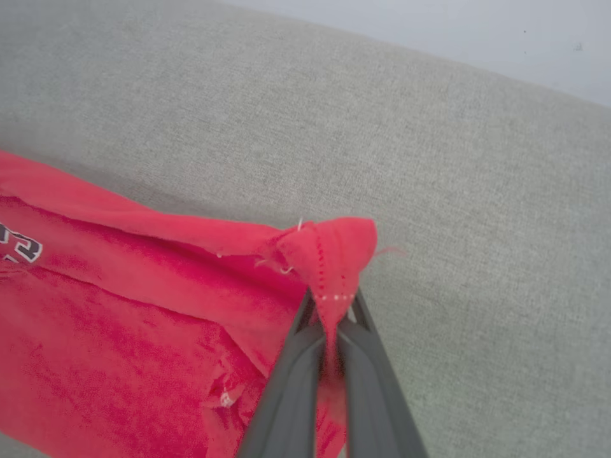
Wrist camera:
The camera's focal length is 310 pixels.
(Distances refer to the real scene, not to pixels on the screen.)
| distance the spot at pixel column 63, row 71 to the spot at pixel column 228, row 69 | 6.1 inches |
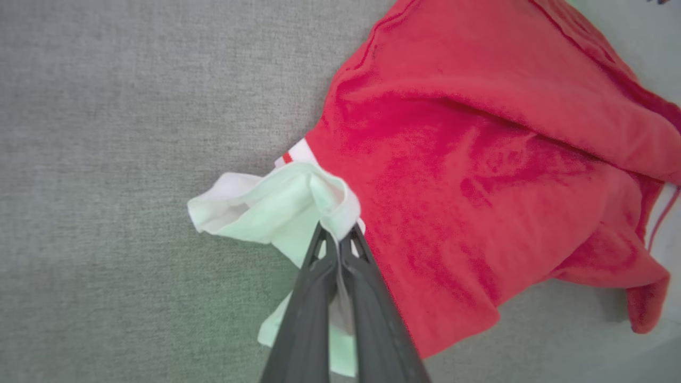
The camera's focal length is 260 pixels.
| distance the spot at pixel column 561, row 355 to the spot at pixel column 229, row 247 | 8.9 inches |
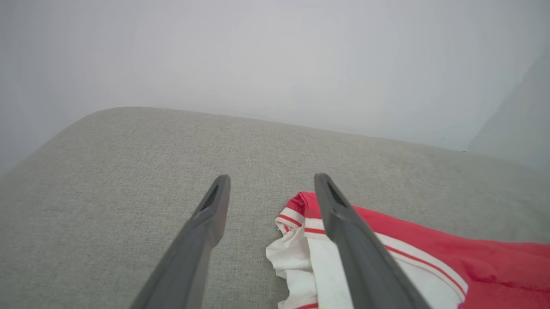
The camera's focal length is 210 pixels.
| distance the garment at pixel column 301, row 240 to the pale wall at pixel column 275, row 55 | 17.3 inches |
